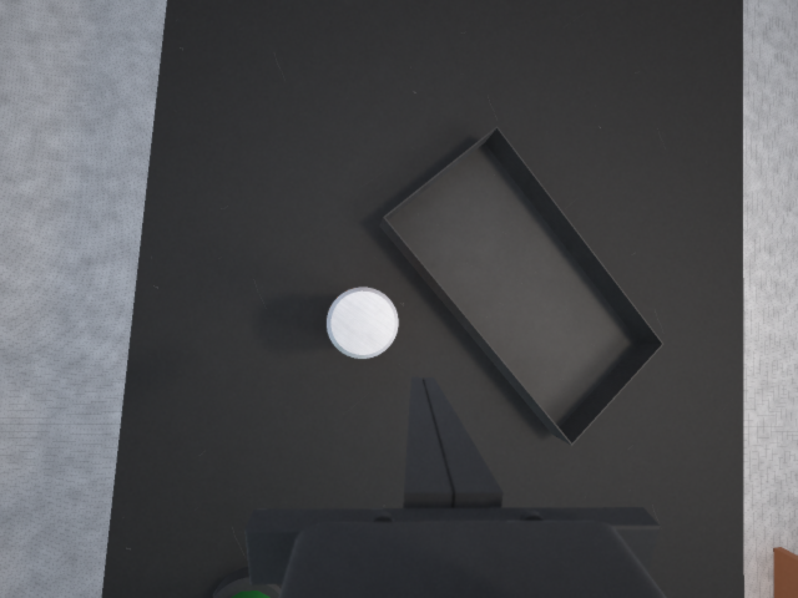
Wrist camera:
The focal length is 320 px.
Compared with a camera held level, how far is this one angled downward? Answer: 79°
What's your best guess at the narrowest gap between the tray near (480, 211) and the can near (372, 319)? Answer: 7.0 cm
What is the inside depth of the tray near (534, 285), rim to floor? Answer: 3.6 cm
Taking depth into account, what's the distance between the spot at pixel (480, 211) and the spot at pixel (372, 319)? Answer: 25.1 cm
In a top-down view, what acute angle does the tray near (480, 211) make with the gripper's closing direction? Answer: 48°
